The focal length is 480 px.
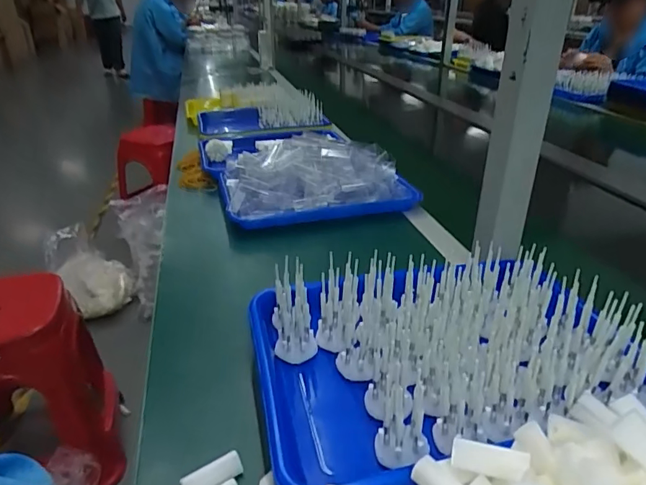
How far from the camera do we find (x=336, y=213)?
0.804 metres

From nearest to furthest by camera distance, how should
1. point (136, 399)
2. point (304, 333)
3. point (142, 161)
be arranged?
1. point (304, 333)
2. point (136, 399)
3. point (142, 161)

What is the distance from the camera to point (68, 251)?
1.734 meters

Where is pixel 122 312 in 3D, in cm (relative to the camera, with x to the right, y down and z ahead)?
(-76.0, 26.7, 181.6)

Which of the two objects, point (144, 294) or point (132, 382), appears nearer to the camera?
point (132, 382)

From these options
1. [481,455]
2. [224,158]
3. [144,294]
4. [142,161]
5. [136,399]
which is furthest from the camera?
[142,161]

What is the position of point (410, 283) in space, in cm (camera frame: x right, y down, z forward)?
(8.9, 4.1, 48.7)

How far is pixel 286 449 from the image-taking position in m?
0.369

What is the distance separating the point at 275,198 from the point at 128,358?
1.140 meters

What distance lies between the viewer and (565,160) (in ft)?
3.931

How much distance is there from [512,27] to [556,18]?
5.3cm

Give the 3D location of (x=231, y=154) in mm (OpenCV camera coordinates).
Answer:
(-219, -211, 1145)

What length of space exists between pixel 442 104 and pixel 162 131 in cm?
148.2

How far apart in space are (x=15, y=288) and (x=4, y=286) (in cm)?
3.5

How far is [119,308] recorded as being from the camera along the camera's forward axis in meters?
1.842

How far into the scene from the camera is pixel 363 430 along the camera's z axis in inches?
14.81

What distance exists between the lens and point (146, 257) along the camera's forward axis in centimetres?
176.2

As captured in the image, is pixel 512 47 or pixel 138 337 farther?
pixel 138 337

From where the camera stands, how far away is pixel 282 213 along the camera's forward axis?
0.788 m

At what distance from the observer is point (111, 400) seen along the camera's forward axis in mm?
1393

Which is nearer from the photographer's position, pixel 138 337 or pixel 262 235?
pixel 262 235

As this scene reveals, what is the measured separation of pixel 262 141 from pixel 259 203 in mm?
414

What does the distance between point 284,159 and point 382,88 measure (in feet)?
5.345
